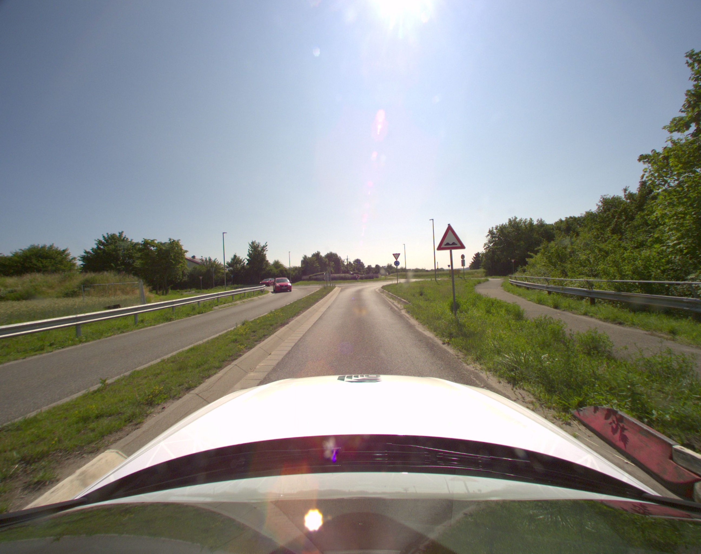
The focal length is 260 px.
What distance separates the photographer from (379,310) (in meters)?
9.68

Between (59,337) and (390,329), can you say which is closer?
(390,329)

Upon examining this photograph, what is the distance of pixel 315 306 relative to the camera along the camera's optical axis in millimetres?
10932

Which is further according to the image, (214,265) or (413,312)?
(214,265)

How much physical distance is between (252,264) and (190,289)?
15181 millimetres

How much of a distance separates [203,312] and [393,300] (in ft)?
31.0

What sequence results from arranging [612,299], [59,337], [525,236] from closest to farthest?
[59,337] → [612,299] → [525,236]

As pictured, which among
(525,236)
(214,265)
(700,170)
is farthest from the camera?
(214,265)

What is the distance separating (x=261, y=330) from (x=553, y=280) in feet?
51.1

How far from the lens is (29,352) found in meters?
5.53

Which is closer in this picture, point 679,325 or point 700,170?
point 679,325

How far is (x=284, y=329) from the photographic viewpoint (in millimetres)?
6071

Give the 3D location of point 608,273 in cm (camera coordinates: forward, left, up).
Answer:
(941, -907, 8)

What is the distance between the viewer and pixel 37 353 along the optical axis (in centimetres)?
556

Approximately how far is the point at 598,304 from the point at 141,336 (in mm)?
13460

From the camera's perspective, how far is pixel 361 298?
49.3 feet

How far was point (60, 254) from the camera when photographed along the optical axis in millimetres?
42841

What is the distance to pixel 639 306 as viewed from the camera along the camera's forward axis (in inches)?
297

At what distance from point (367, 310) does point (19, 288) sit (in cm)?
4499

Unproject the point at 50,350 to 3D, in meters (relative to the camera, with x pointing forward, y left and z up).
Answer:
(5.70, 6.63, -1.60)

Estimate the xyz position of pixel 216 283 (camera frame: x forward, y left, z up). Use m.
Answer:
(61.87, 32.79, -1.99)

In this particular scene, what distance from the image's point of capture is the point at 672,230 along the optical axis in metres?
7.87

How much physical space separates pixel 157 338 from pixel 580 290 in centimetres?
1459
